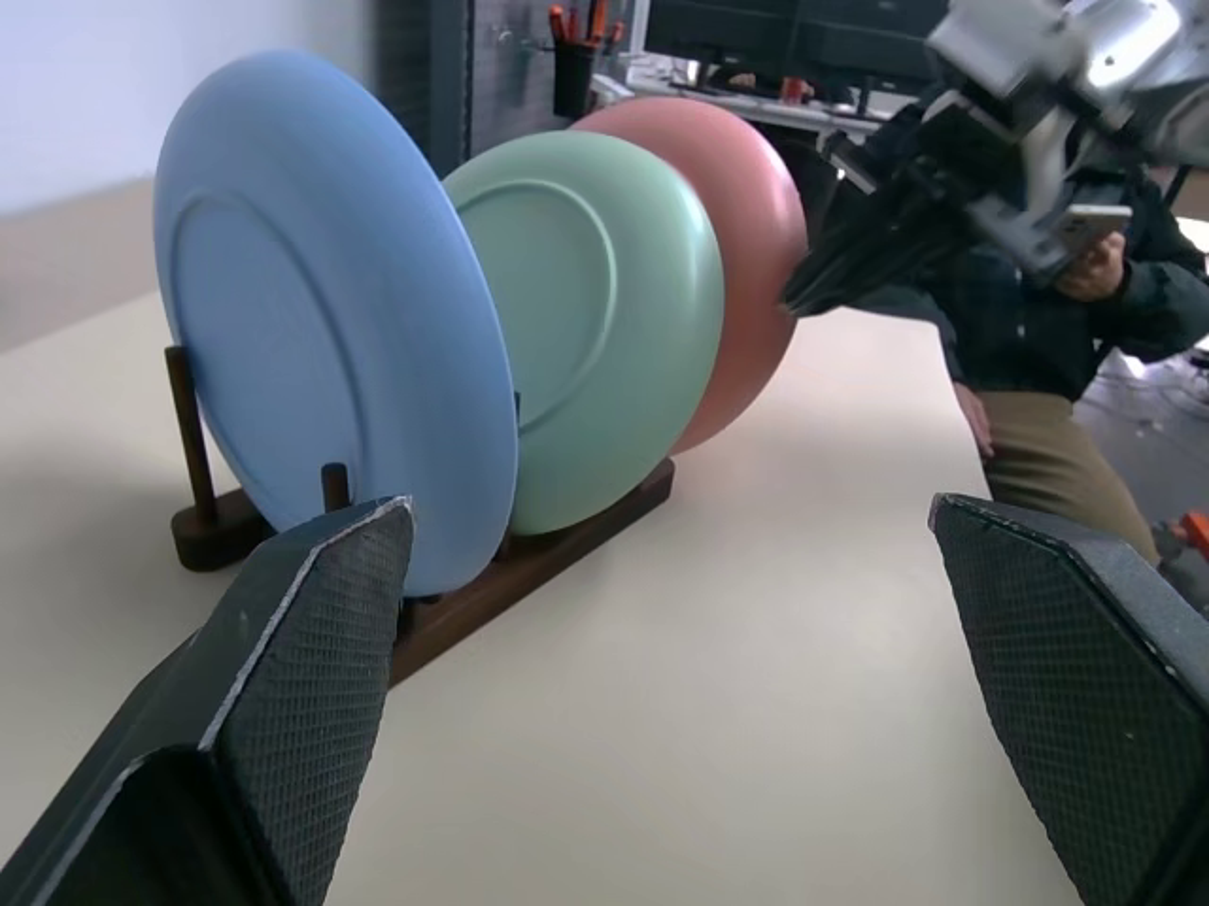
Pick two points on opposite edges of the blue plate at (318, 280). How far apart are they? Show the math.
Actual span ≈ 15.6 cm
Edges: (235, 63), (438, 591)
Span in pixels = √((438 − 235)² + (591 − 63)²) = 566 px
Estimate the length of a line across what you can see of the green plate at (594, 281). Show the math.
Actual span ≈ 14.2 cm
Edges: (565, 133), (634, 485)
Span in pixels = √((634 − 565)² + (485 − 133)²) = 359 px
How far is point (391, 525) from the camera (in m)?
0.094
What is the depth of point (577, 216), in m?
0.274
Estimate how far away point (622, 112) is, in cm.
33.3
